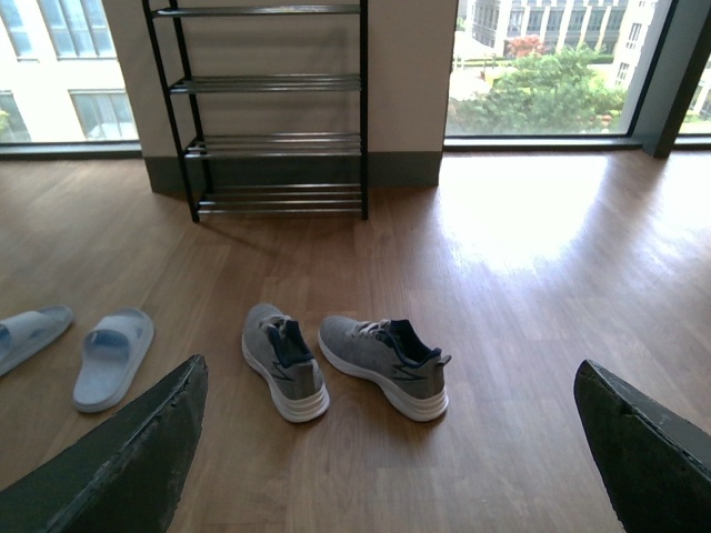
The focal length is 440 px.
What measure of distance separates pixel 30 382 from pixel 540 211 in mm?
1307

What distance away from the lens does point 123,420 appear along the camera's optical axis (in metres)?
0.076

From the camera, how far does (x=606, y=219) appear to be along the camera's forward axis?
1271mm

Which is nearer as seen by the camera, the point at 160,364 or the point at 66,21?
the point at 160,364

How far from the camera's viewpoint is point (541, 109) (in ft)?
5.914

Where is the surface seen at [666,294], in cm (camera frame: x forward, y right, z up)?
(95.6, 67.7, -5.0)

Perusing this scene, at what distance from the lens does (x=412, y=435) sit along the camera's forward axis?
0.677 m

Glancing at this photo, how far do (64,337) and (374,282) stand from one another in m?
0.640

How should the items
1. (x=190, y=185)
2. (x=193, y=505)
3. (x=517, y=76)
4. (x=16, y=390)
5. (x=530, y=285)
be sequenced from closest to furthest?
1. (x=193, y=505)
2. (x=16, y=390)
3. (x=530, y=285)
4. (x=190, y=185)
5. (x=517, y=76)

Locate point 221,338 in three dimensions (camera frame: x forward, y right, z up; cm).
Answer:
(85.3, -25.9, -12.8)

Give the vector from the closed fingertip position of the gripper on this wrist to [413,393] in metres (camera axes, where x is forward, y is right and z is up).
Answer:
(0.587, 0.082, -0.167)

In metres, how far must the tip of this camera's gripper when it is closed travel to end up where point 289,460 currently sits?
0.610

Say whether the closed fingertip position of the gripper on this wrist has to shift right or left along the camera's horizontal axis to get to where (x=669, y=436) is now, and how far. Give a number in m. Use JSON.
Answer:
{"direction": "right", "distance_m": 0.045}

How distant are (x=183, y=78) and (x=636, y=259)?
130.1cm

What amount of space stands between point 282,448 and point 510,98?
5.429 feet

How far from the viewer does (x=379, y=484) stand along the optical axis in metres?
0.614

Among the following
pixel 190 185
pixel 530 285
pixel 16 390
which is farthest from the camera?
pixel 190 185

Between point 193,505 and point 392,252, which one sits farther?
point 392,252

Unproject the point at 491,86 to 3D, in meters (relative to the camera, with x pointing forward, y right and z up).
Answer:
(1.761, 0.543, 0.745)

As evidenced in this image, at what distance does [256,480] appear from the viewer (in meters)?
0.619

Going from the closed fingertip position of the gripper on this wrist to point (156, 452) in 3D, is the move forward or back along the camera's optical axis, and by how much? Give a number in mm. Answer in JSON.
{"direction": "back", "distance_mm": 24}

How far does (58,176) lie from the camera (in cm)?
166.2

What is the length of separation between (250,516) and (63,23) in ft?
6.016

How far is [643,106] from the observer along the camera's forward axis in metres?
1.738

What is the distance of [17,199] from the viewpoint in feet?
4.844

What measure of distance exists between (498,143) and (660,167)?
1.945 feet

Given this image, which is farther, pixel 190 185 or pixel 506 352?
pixel 190 185
